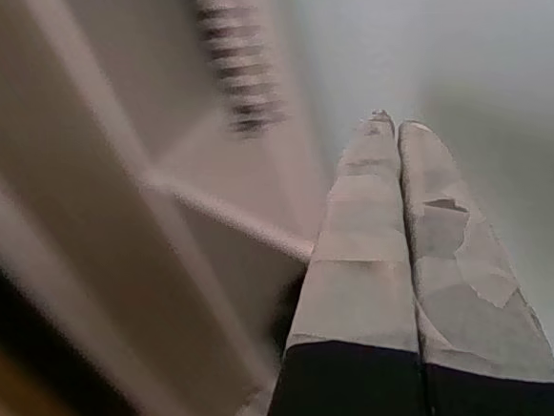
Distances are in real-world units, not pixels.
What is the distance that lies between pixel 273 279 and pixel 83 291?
0.811 feet

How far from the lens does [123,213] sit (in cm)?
64.1

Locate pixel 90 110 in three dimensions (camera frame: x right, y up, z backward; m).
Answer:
(-0.168, 0.090, -0.569)

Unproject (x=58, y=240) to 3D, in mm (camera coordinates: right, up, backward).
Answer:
(-207, -30, -609)

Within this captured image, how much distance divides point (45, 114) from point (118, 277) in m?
0.206

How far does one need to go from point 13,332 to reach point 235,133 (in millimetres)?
359

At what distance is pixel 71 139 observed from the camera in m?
0.567

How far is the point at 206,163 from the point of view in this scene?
0.605m

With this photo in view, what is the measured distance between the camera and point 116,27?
534 mm

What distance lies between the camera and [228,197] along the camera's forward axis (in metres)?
0.568

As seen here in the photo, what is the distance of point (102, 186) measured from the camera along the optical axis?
0.611 m

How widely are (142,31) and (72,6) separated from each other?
69 millimetres

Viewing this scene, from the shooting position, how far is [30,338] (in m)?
0.768

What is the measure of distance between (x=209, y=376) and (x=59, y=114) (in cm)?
44.0

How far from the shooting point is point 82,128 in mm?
571

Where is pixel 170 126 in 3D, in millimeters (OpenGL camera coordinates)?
(-104, 82, -614)

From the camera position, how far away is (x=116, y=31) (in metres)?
0.536
